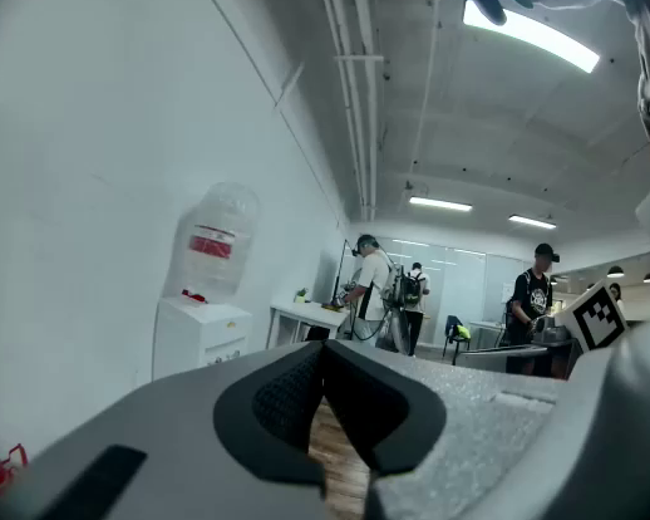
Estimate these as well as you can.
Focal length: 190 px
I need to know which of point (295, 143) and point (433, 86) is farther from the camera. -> The farther one is point (433, 86).
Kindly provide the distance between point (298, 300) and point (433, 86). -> approx 3.42m
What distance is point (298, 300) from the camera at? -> The depth is 2.09m.
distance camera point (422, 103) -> That's 2.14m.
